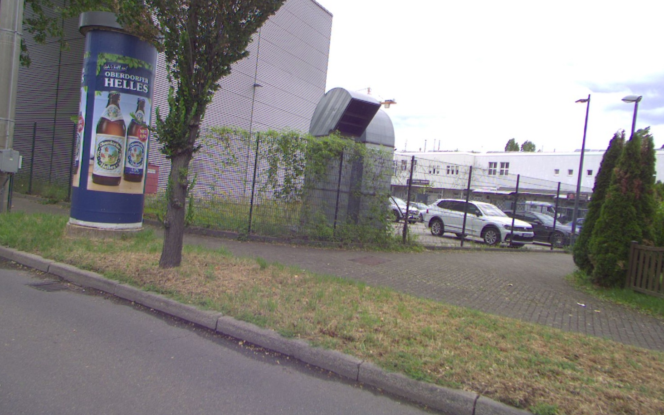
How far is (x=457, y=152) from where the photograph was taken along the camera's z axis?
79.5 meters

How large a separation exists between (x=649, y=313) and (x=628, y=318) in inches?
40.4

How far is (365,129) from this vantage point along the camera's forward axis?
42.7 ft

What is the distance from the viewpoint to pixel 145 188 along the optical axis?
30.0ft

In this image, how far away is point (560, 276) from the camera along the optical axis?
11.8 meters

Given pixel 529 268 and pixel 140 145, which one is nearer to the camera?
pixel 140 145

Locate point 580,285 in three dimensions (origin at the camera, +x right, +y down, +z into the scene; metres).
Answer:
(5.54, 1.69, 10.31)

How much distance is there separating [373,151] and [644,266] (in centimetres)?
665

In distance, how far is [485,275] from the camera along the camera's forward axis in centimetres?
1040

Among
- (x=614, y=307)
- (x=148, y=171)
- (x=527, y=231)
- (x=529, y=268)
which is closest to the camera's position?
(x=614, y=307)

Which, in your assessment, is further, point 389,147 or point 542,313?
point 389,147

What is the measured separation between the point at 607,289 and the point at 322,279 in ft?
22.5

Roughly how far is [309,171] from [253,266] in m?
4.49

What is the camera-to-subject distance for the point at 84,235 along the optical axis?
8.30m

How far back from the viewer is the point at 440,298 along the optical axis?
743cm

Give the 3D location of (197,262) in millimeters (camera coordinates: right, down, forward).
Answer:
(-2214, 870, 7236)

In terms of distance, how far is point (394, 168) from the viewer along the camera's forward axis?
1287 centimetres

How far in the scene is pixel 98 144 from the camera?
830 centimetres

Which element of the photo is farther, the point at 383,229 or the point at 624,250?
the point at 383,229

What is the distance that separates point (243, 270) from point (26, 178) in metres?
15.5

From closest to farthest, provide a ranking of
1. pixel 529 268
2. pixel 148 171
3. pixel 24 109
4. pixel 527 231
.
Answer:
pixel 148 171, pixel 529 268, pixel 527 231, pixel 24 109

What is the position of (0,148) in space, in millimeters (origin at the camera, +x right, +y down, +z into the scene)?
(-7765, -1339, 10116)

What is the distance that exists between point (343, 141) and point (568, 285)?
6284 mm
